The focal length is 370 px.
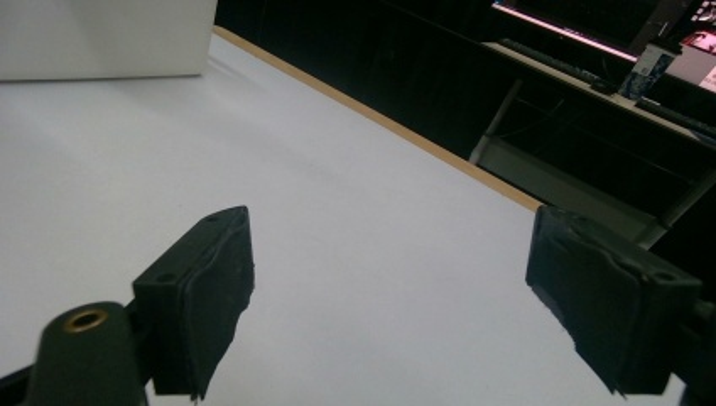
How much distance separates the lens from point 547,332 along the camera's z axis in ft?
0.864

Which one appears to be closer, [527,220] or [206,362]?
[206,362]

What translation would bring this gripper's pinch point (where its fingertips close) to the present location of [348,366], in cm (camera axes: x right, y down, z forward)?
(-1.3, 7.8, 7.8)

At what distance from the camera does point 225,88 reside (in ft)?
1.363

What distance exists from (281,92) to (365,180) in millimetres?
190

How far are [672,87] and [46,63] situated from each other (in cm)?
181.2

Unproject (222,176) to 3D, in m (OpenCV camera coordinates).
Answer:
(-0.105, -0.020, 0.284)

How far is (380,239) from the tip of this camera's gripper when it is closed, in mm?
176

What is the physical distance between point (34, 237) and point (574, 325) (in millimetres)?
241

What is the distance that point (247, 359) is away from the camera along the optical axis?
17.5 centimetres

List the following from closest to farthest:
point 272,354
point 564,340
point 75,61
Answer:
point 272,354 < point 564,340 < point 75,61

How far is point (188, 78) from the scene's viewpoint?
40.3 centimetres

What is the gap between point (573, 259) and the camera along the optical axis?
0.080 meters

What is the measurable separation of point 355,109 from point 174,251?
0.515m

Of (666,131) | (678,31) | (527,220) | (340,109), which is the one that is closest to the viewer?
(527,220)

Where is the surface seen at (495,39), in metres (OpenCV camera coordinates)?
(0.582, -0.685, 1.537)

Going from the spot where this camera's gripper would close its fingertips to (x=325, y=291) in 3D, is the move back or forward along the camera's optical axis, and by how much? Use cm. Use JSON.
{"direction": "forward", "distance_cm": 11.3}

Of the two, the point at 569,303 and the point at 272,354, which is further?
the point at 272,354

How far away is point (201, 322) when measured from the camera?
6.8 cm

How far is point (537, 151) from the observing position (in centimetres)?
166.4

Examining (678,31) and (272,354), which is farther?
(678,31)

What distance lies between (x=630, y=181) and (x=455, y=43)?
3.539ft

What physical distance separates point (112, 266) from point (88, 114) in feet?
0.550

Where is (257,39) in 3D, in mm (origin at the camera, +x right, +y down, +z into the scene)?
(-419, -684, 1538)

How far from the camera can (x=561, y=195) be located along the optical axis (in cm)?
164.4

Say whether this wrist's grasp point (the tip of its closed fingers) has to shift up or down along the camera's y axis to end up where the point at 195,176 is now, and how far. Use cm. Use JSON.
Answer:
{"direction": "up", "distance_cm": 2.6}

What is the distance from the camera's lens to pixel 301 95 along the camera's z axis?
0.478 meters
